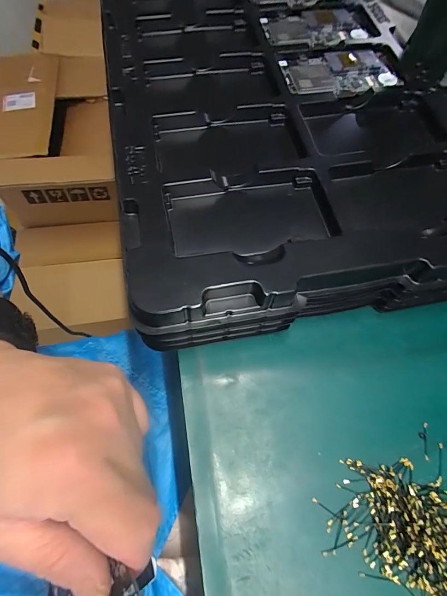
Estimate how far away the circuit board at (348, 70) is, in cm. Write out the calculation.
Endpoints: (286, 82), (388, 67)
Real size ≈ 11.0 cm
Size in pixels = sqrt((388 - 286)^2 + (82 - 67)^2) = 103 px
Focal length ≈ 310 px
Distance from the camera = focal length * real size / size in pixels = 310 * 11.0 / 103 = 33.1 cm
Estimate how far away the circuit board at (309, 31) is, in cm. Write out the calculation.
Endpoints: (265, 35), (360, 23)
Real size ≈ 11.2 cm
Size in pixels = sqrt((360 - 265)^2 + (35 - 23)^2) = 96 px
Distance from the camera = focal length * real size / size in pixels = 310 * 11.2 / 96 = 36.2 cm
